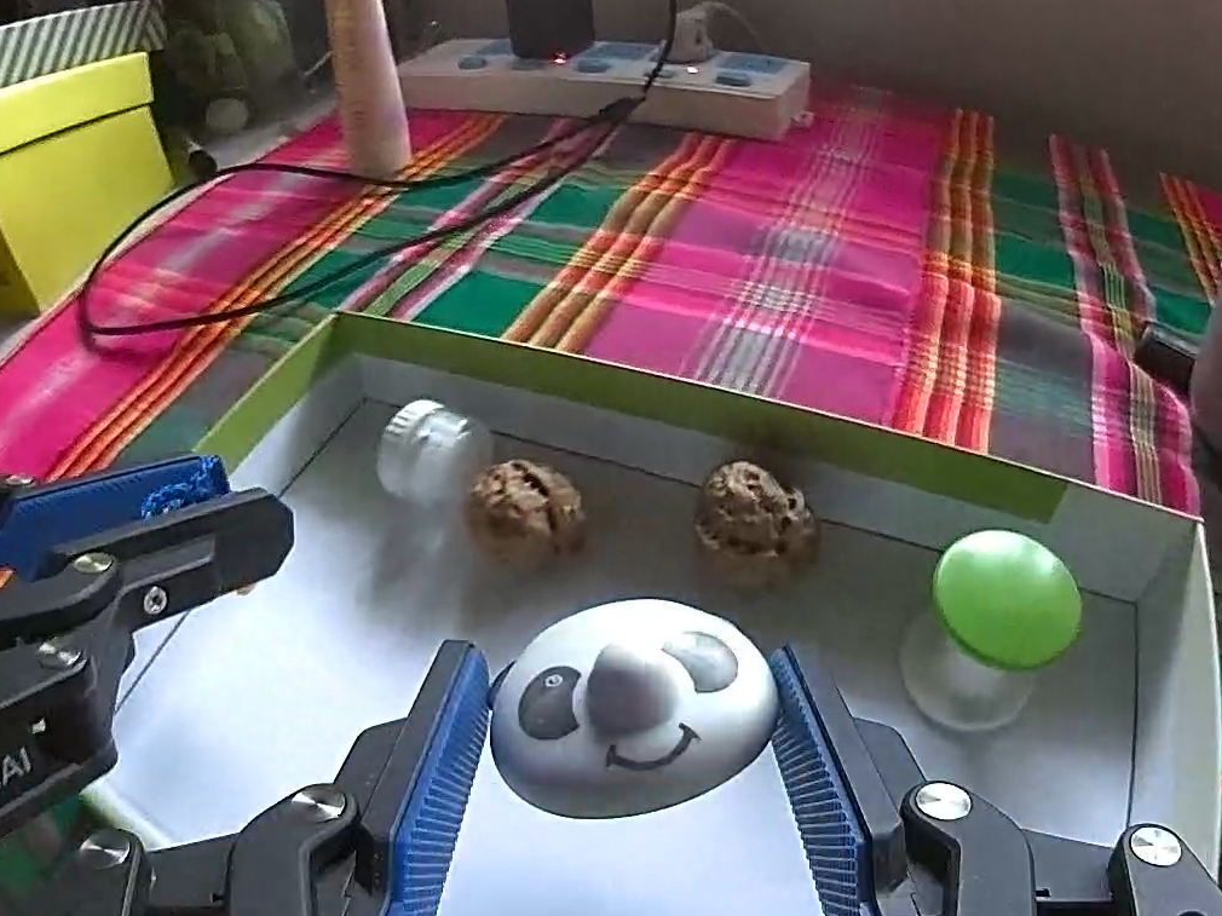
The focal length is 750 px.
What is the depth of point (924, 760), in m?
0.141
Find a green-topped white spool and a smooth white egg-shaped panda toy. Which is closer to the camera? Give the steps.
Green-topped white spool: at (1004, 614), depth ≈ 12.9 cm
Smooth white egg-shaped panda toy: at (628, 707), depth ≈ 10.0 cm
Compare the depths: 10.0 < 12.9
Closer: smooth white egg-shaped panda toy
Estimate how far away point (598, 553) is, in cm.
18.3
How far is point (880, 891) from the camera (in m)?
0.067
